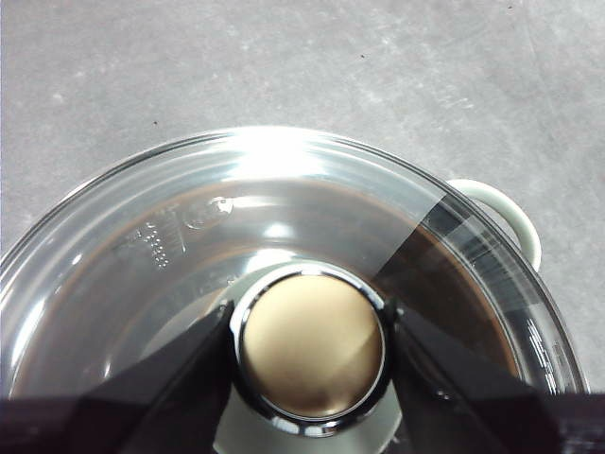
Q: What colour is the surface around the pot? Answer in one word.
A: Grey
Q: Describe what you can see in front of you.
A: A round glass lid with a tan-topped knob in its middle sits on a pot. Your dark gripper fingers are on either side of the knob. The pot rests on a plain, slightly speckled surface.
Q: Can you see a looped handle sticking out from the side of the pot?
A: Yes, on the right side.
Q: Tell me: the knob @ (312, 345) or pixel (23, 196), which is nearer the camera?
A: the knob @ (312, 345)
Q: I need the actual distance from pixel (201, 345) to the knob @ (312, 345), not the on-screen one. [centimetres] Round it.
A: 3cm
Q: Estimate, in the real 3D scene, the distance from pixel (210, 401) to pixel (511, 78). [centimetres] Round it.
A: 48cm
